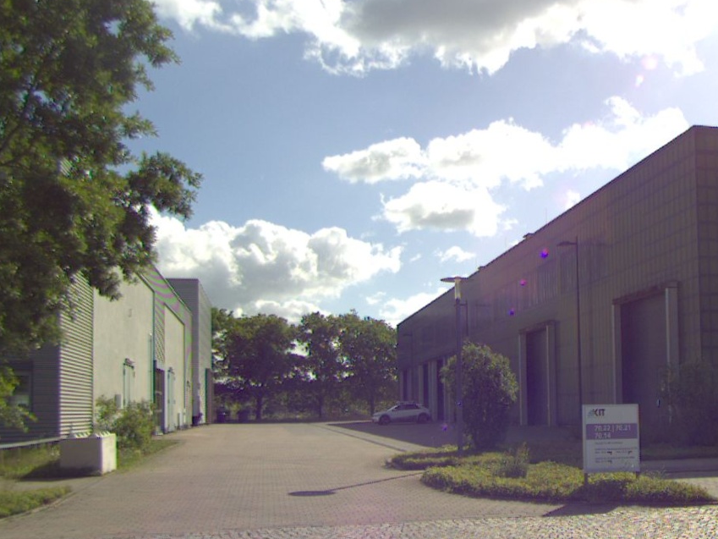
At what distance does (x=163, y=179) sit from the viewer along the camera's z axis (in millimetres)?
14745

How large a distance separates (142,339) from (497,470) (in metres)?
31.1

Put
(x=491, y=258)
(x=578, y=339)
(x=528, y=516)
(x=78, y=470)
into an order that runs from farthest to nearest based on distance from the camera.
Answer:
1. (x=491, y=258)
2. (x=578, y=339)
3. (x=78, y=470)
4. (x=528, y=516)

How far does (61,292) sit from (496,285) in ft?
134

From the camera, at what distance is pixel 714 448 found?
1892 centimetres

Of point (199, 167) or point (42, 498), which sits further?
point (199, 167)

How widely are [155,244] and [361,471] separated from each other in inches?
222

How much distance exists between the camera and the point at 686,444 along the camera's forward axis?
18987mm

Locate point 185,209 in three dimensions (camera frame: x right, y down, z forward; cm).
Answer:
(-286, -92, 1479)

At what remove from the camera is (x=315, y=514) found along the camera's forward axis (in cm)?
1079

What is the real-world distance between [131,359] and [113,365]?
4.46 metres

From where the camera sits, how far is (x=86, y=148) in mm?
11790

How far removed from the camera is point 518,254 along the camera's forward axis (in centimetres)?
4749

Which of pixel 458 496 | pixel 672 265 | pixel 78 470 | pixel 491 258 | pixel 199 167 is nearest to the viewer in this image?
pixel 458 496

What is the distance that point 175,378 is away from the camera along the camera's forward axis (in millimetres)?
56685

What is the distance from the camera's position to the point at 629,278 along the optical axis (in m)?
32.6

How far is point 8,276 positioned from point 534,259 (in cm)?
3468

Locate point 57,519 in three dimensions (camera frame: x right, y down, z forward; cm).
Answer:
(-386, 312, 1115)

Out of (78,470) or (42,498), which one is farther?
(78,470)

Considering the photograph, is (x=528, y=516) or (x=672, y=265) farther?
(x=672, y=265)

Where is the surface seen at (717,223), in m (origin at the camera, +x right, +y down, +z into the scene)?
(12.31, -1.56, 27.55)

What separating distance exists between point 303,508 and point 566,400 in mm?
30141

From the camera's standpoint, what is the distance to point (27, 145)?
484 inches
